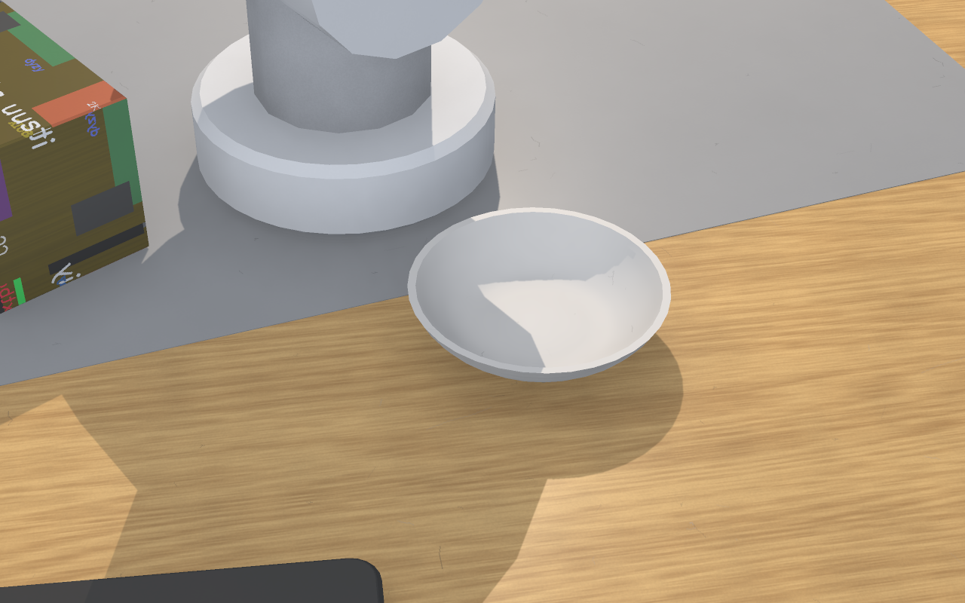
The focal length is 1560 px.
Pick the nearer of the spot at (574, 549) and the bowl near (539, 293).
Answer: spot at (574, 549)
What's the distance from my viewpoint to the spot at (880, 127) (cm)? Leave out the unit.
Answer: 70
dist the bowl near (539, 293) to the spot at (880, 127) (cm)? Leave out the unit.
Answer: 20
